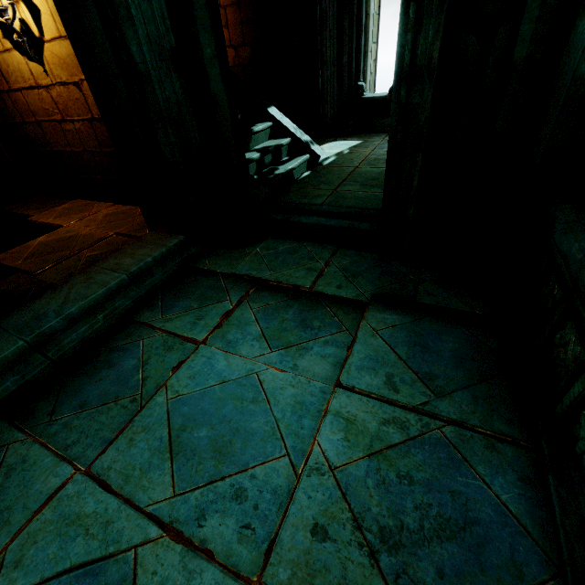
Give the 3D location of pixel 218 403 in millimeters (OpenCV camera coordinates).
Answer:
(-422, 637, 1678)

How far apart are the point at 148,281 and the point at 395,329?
2.16m

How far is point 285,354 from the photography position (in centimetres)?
196

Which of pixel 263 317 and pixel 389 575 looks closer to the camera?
pixel 389 575

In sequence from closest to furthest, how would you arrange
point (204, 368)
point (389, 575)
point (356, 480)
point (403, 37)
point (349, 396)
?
point (389, 575) < point (356, 480) < point (349, 396) < point (204, 368) < point (403, 37)

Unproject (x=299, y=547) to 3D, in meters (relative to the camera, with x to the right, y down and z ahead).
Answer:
(0.03, 0.97, 1.11)

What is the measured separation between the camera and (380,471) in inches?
50.8

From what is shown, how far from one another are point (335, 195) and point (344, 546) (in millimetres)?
3535

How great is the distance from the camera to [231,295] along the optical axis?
249cm

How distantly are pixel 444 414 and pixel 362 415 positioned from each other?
41 cm

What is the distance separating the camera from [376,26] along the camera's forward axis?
979cm

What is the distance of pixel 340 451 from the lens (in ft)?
4.50

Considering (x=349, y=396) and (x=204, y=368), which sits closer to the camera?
(x=349, y=396)

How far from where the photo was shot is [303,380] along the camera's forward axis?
175cm

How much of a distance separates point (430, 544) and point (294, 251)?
2.33 metres

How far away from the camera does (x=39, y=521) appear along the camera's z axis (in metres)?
1.26

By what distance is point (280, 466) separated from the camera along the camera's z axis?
1.38 metres

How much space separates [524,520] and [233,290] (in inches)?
86.3

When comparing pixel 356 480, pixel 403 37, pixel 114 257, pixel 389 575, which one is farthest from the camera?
pixel 114 257

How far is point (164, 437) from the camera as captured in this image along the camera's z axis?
1.55 metres

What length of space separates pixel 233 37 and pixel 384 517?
952 cm

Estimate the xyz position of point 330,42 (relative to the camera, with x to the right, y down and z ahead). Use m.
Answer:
(0.77, -5.07, 5.94)

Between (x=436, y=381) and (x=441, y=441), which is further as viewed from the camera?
(x=436, y=381)
